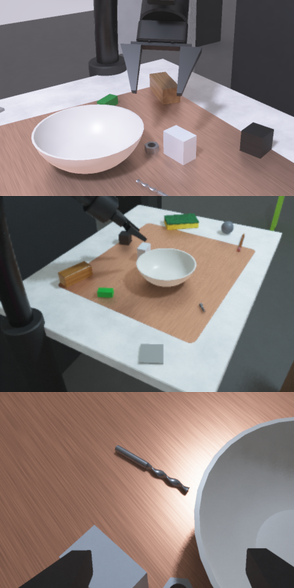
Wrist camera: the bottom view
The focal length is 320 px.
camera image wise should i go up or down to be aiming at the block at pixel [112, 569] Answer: down
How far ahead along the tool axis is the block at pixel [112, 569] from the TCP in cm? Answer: about 5cm
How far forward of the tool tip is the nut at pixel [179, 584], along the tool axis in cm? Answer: about 7cm
